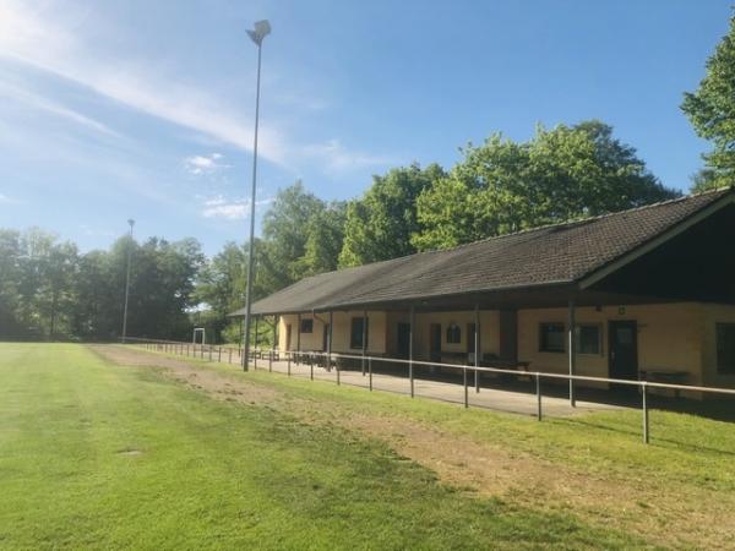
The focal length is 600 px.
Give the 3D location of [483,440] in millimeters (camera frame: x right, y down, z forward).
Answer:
(1720, 2448, 8969)

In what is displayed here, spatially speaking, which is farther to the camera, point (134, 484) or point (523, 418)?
point (523, 418)

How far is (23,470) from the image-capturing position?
6.37 meters

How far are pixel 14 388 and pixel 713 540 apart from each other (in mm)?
14381

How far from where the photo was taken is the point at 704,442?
30.2ft

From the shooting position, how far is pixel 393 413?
1162 cm

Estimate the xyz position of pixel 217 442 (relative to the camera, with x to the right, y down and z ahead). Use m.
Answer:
(-2.01, 2.24, 8.09)

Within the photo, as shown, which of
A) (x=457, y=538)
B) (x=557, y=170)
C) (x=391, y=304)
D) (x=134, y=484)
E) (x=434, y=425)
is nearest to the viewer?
(x=457, y=538)

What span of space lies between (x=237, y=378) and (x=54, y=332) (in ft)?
201

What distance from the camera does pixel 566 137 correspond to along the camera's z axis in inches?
1550

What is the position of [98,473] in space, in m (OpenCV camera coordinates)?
(-2.82, 2.07, 6.33)

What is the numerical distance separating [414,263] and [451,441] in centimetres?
1800

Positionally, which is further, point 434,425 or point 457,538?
point 434,425

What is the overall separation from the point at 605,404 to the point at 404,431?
627 centimetres

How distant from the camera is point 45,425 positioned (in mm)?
9125

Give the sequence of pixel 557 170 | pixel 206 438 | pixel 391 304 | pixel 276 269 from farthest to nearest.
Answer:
pixel 276 269
pixel 557 170
pixel 391 304
pixel 206 438

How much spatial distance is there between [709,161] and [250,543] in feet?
88.9

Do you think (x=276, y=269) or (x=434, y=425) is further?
(x=276, y=269)

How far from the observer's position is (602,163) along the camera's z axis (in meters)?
42.5

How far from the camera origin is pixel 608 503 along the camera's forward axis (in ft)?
19.2

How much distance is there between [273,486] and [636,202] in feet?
137

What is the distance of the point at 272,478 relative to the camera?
6.29 m

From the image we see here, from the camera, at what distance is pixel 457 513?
5355 mm
